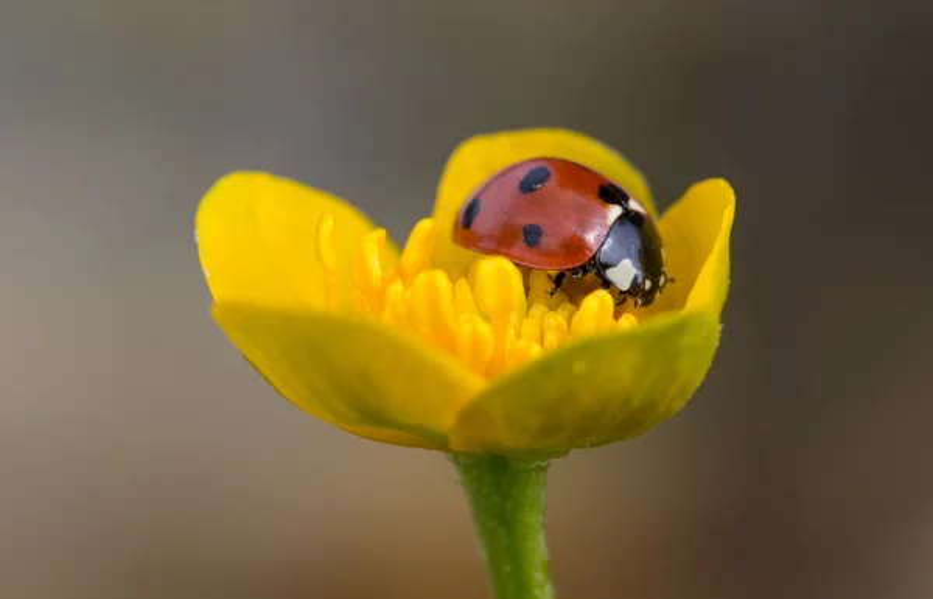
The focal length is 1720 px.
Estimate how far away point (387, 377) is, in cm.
4.7
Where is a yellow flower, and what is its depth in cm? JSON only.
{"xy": [462, 311], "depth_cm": 5.2}
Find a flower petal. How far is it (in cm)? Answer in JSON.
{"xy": [352, 372], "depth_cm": 4.7}
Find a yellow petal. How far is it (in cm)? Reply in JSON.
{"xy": [593, 389], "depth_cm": 4.7}
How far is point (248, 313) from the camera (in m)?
0.05
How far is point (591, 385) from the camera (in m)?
0.05
